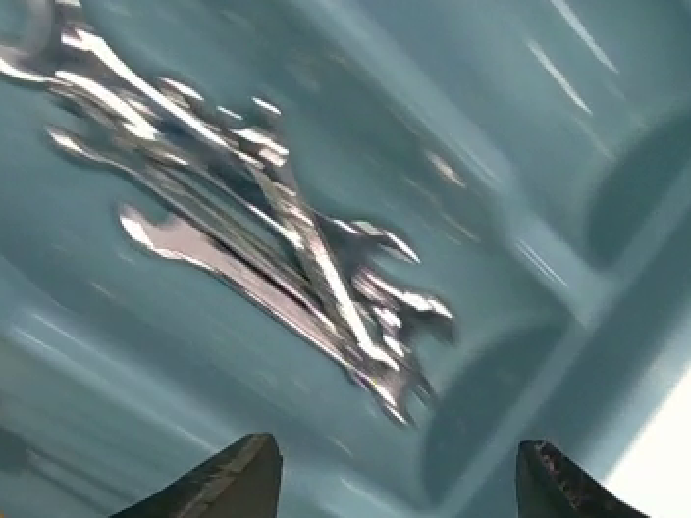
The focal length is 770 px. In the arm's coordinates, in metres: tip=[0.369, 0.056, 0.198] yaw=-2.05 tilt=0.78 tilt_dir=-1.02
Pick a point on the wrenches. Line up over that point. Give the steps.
Wrenches: pixel (230, 216)
Where the gripper would land: (217, 319)
Gap right in the image ≈ 0.006 m
Gap up in the image ≈ 0.039 m
Image right, in the arm's axes = (cos(yaw), sin(yaw)) = (cos(-2.05), sin(-2.05)) = (-0.461, -0.887)
Image up, in the arm's axes = (-sin(yaw), cos(yaw)) = (0.887, -0.461)
Move = gap right · image right + gap up · image up = 0.006 · (-0.461, -0.887) + 0.039 · (0.887, -0.461) = (0.032, -0.023) m
Target = tip + move = (0.369, 0.056) + (0.032, -0.023) = (0.401, 0.033) m
Length of the move = √(0.032² + (-0.023)²) = 0.039 m
Already lined up (within 0.02 m)? 0.039 ≥ 0.02, so no
